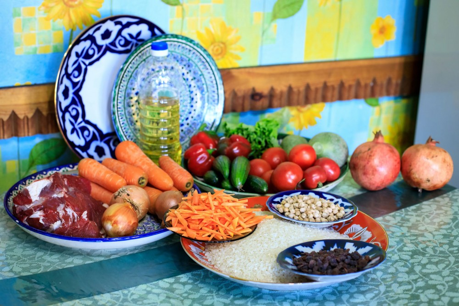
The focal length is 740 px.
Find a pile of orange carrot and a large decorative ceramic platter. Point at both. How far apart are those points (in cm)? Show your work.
Pile of orange carrot: at (133, 173), depth ≈ 135.9 cm
Large decorative ceramic platter: at (347, 229), depth ≈ 124.6 cm
Difference across the image ≈ 38.4 cm
Depth difference = 135.9 - 124.6 = 11.3 cm
Straight-line distance = sqrt(difference across the image^2 + depth difference^2) = sqrt(38.4^2 + 11.3^2) = 40.0 cm
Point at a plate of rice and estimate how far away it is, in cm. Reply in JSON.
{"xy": [272, 242], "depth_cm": 118.1}
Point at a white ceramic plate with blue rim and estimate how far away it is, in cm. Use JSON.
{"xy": [140, 236], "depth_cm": 117.8}
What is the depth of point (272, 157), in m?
1.465
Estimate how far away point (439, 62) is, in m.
1.796
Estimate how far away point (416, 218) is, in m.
1.359
